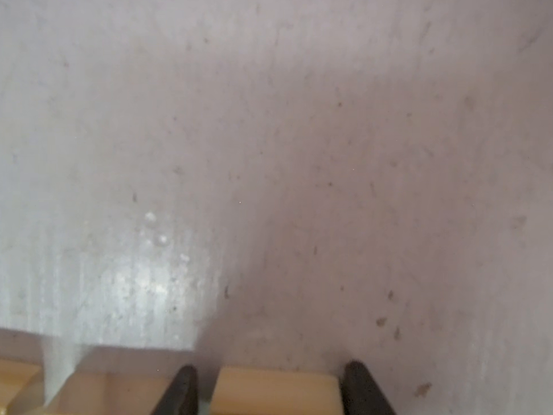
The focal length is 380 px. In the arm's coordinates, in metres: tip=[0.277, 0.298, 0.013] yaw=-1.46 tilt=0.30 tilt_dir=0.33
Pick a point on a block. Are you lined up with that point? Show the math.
Block: at (276, 414)
Going straight down, the gripper lands at: (278, 386)
Offset right in the picture: about 0.000 m
Offset up in the picture: about 0.003 m
Picture right, in the arm's axes = (cos(yaw), sin(yaw)) = (cos(-1.46), sin(-1.46)) = (0.111, -0.994)
Picture up, in the arm's axes = (-sin(yaw), cos(yaw)) = (0.994, 0.111)
Move = offset right * picture right + offset up * picture up = 0.000 * (0.111, -0.994) + 0.003 * (0.994, 0.111) = (0.003, 0.000) m
New position = tip + move = (0.277, 0.298) + (0.003, 0.000) = (0.280, 0.298) m
Length of the move = sqrt(0.003^2 + 0.000^2) = 0.003 m
Lined up (within 0.02 m)? 0.003 < 0.02, so yes
